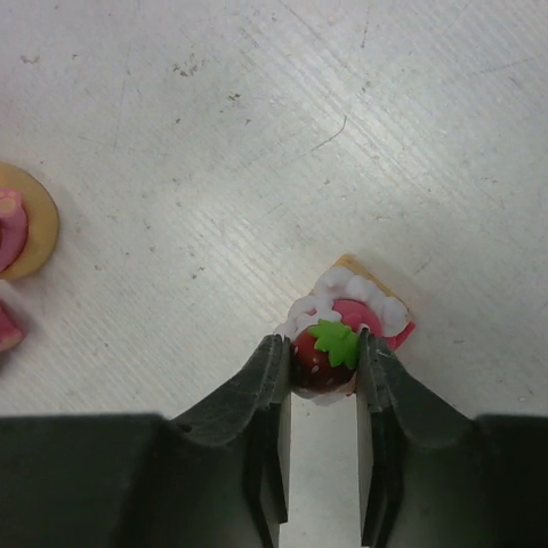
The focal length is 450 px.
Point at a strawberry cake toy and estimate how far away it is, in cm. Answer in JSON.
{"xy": [13, 219], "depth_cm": 19.0}
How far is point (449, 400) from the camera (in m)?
0.198
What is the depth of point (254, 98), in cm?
19.5
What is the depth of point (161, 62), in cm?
20.0
